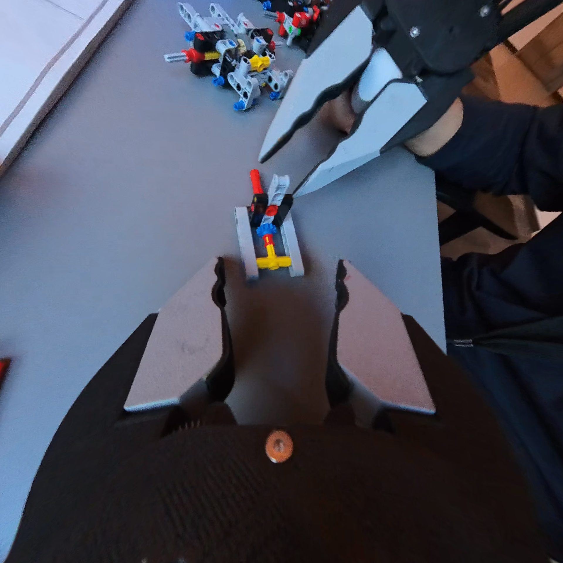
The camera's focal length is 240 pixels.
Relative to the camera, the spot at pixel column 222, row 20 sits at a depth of 7.8in.
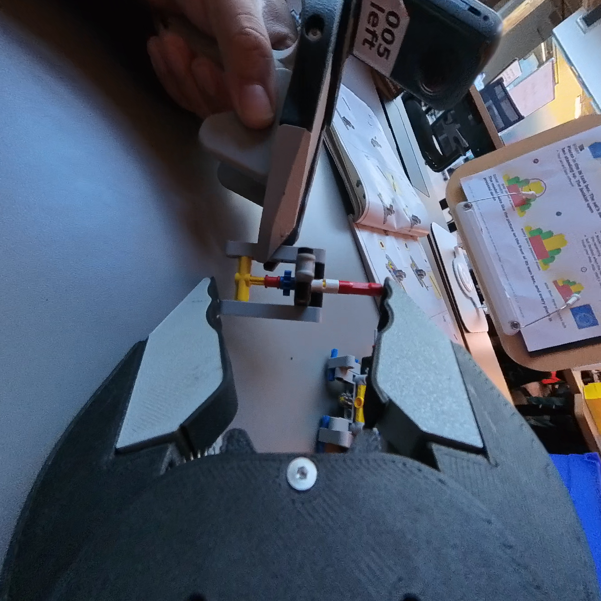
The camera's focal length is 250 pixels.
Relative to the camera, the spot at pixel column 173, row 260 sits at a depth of 5.5in.
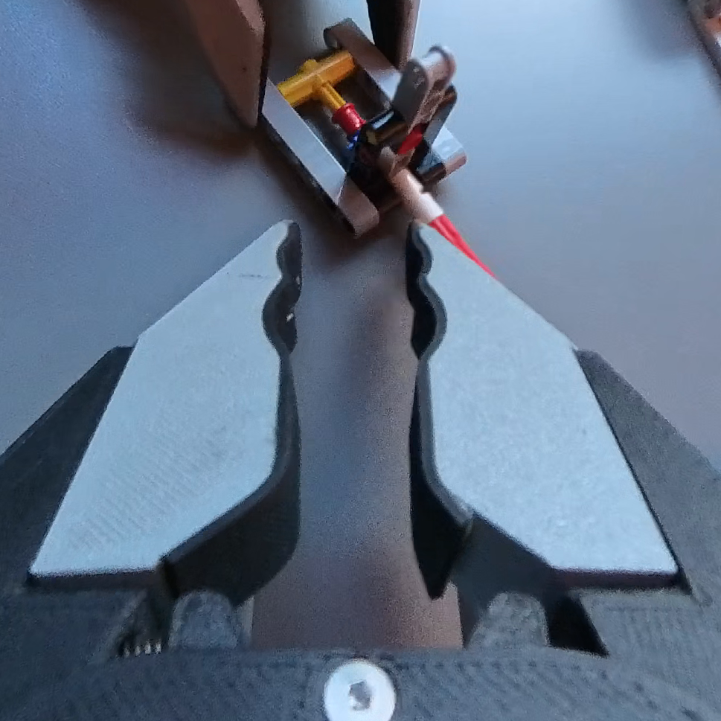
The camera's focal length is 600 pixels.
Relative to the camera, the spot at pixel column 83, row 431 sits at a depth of 3.2in.
